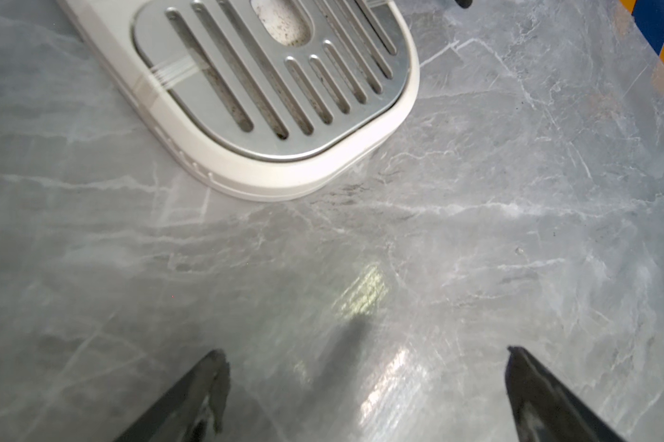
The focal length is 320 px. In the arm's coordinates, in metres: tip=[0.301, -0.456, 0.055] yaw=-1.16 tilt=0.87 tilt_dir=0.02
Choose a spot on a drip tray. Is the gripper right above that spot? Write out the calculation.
Drip tray: at (276, 49)
Going straight down, the gripper lands at: (333, 349)
Offset right in the image ~ -0.034 m
Offset up in the image ~ 0.103 m
Image right, in the arm's axes = (cos(yaw), sin(yaw)) = (cos(-1.16), sin(-1.16)) = (0.399, -0.917)
Image up, in the arm's axes = (-sin(yaw), cos(yaw)) = (0.917, 0.399)
Move = offset right * image right + offset up * image up = -0.034 * (0.399, -0.917) + 0.103 * (0.917, 0.399) = (0.081, 0.072) m
Target = tip + move = (0.301, -0.456) + (0.081, 0.072) = (0.382, -0.384) m
Distance to move = sqrt(0.081**2 + 0.072**2) = 0.108 m
Lined up (within 0.02 m)? 0.108 >= 0.02, so no
